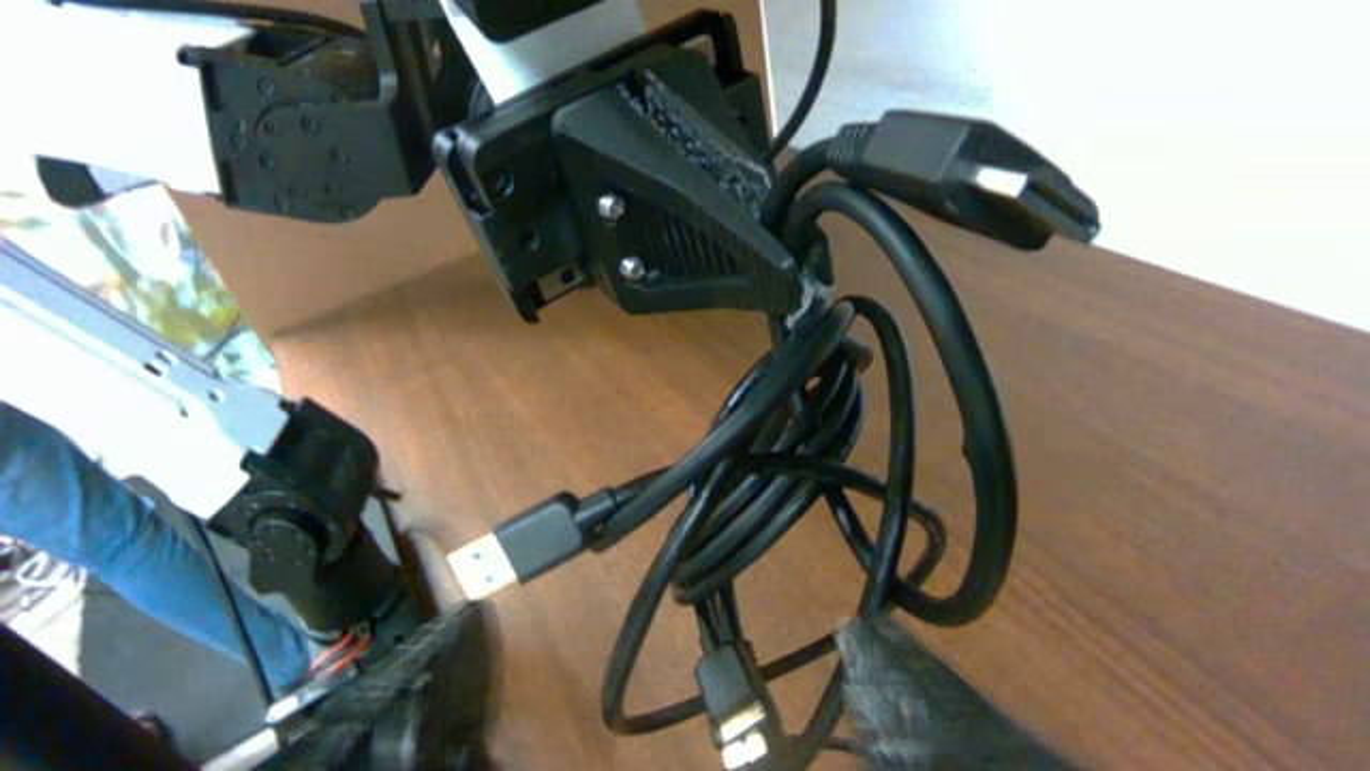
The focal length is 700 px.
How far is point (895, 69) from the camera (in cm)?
86.8
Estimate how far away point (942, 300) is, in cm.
13.5
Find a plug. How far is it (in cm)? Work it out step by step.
Location: (1039, 204)
Endpoints: (951, 220), (991, 124)
Apparent size = sqrt((991 - 951)^2 + (220 - 124)^2) = 104 px
Real size ≈ 1.9 cm
Depth = focal length * real size / apparent size = 700 * 1.9 / 104 = 12.8 cm
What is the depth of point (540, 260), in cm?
21.3
